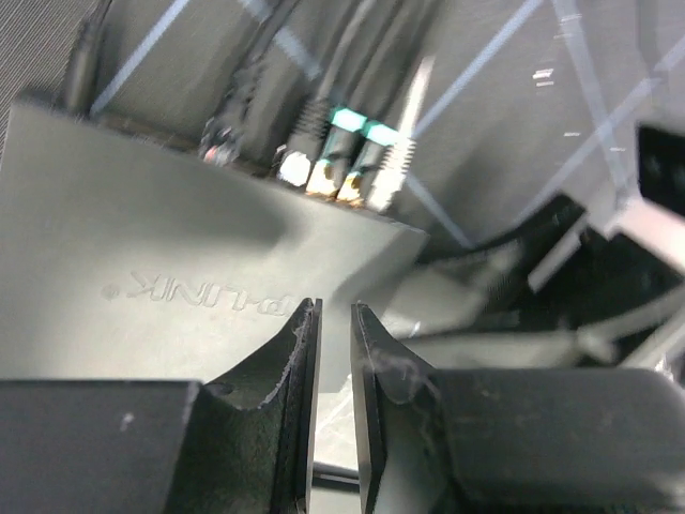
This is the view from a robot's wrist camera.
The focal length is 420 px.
From the camera's viewpoint, the farther of pixel (510, 296) and pixel (250, 222) is pixel (510, 296).
From the camera's viewpoint, the farther of pixel (277, 180) and pixel (164, 168) is pixel (277, 180).
From the camera's viewpoint, the farther of pixel (95, 34) and pixel (538, 252) is pixel (538, 252).
Looking through the camera, pixel (466, 159) is about 8.4 inches away.
